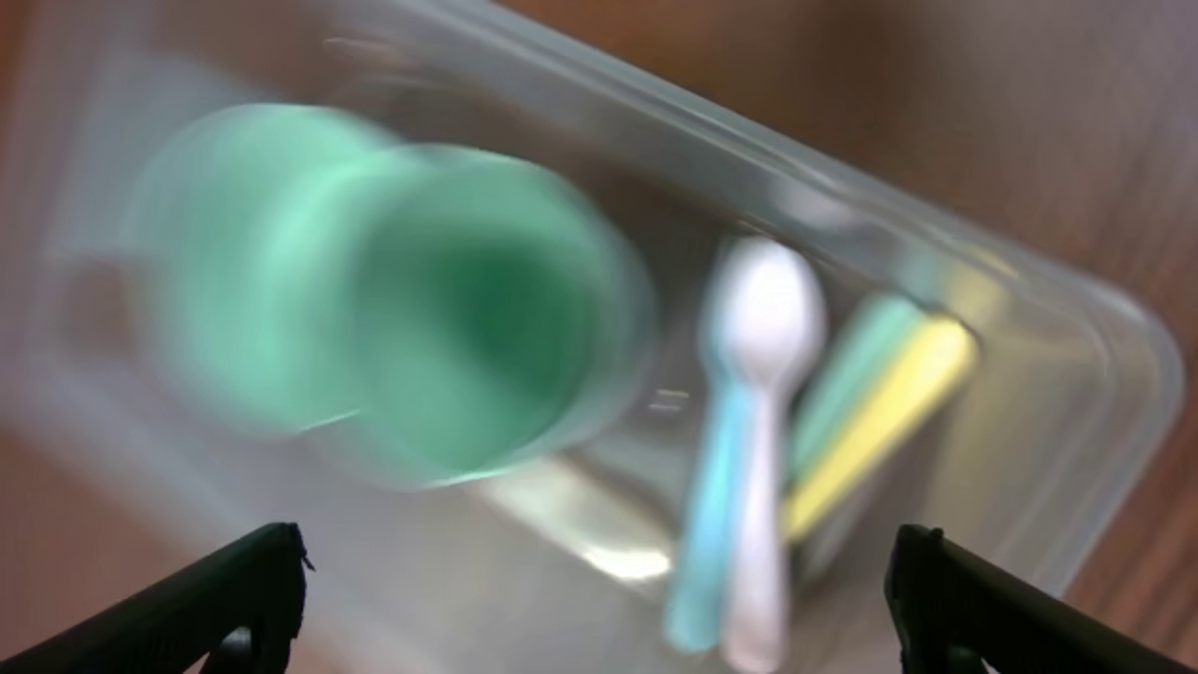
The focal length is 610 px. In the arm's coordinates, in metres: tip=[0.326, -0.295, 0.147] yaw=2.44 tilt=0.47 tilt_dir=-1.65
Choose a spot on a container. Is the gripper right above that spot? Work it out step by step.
Container: at (496, 573)
Going straight down, the gripper lands at: (707, 392)
Gap right in the picture ≈ -0.094 m
Gap up in the picture ≈ -0.090 m
Picture right, in the arm's axes = (cos(yaw), sin(yaw)) = (cos(2.44), sin(2.44)) = (-0.764, 0.645)
Picture up, in the arm's axes = (-sin(yaw), cos(yaw)) = (-0.645, -0.764)
Move = gap right · picture right + gap up · picture up = -0.094 · (-0.764, 0.645) + (-0.090) · (-0.645, -0.764) = (0.130, 0.008) m
Target = tip + move = (0.326, -0.295) + (0.130, 0.008) = (0.456, -0.287) m
Length of the move = √(0.130² + 0.008²) = 0.130 m
Lined up (within 0.02 m)? 0.130 ≥ 0.02, so no
